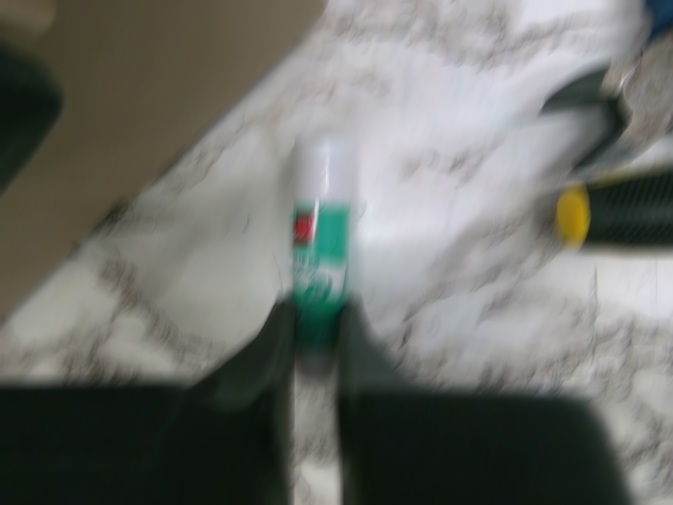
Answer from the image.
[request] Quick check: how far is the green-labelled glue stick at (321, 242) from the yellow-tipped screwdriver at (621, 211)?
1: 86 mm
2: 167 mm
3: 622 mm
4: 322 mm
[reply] 1
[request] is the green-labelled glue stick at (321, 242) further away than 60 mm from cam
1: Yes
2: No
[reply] 1
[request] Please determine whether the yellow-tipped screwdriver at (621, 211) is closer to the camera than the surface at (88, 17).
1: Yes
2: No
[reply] 2
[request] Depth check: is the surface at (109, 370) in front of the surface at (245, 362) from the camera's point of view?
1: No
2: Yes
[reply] 1
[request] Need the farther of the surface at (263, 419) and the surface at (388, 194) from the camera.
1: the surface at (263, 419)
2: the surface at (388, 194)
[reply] 2
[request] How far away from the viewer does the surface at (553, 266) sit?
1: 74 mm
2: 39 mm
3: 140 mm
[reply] 3
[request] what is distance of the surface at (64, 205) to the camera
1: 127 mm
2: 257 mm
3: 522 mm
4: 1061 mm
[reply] 1
